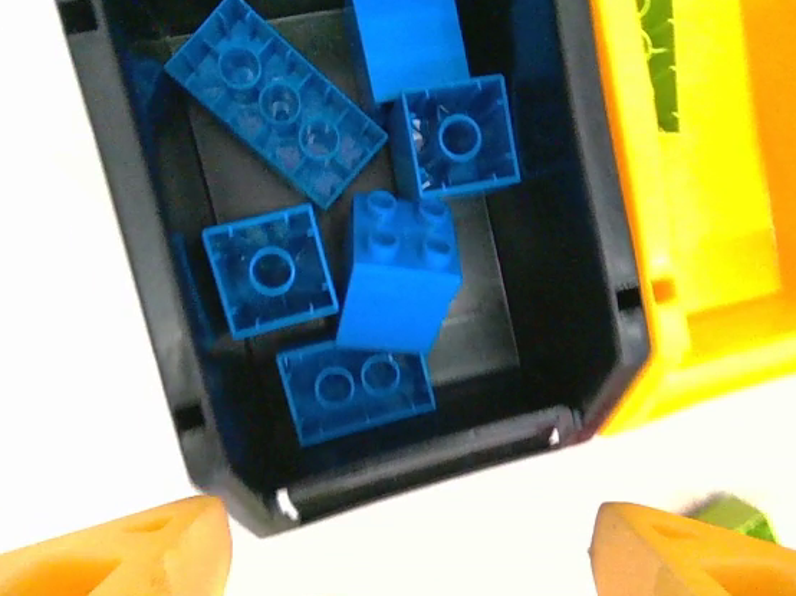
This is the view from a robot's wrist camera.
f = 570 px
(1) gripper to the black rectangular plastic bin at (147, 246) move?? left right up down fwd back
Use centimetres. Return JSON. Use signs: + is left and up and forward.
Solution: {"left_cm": 5.9, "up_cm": 3.2, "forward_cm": 4.9}
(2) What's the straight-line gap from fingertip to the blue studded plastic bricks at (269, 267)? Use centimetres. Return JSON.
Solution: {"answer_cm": 9.7}
